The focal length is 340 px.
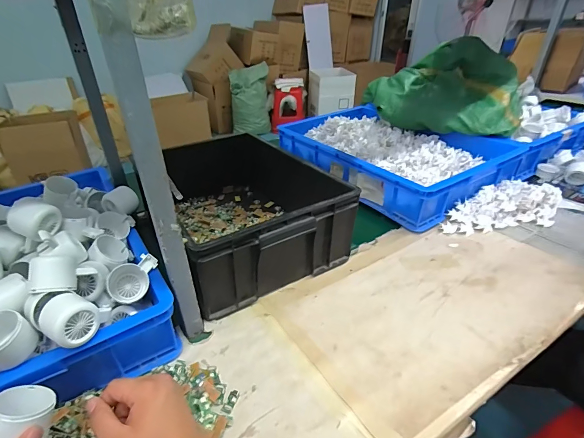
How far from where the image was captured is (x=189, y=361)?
0.515 meters

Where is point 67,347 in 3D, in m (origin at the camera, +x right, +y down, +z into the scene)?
(-0.276, 0.158, 0.385)

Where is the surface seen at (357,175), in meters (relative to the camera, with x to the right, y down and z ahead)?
(0.169, -0.117, 0.931)

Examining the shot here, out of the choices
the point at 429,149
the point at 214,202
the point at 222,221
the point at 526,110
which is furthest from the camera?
the point at 526,110

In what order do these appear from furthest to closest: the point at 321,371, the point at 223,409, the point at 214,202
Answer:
the point at 214,202 → the point at 321,371 → the point at 223,409

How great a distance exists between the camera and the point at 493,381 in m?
0.519

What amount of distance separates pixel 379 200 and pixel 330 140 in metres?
0.291

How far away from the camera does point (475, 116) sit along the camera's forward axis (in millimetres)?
1027

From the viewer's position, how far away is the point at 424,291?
0.672 metres

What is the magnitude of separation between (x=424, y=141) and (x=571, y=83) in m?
1.414

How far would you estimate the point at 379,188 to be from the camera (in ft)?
2.910

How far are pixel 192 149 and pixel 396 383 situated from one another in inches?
27.09

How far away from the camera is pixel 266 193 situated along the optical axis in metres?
0.961

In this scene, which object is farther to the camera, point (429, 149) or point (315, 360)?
point (429, 149)

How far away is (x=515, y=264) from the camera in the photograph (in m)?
0.754

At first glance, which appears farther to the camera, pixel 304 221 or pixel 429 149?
pixel 429 149

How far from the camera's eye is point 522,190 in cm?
91.8

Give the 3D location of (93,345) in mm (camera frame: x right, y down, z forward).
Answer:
(-257, 164, 409)

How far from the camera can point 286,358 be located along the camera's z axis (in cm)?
53.4

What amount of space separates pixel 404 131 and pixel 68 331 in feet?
3.515

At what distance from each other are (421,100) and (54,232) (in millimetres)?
1038

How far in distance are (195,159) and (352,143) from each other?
0.469 meters

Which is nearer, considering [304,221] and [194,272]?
[194,272]
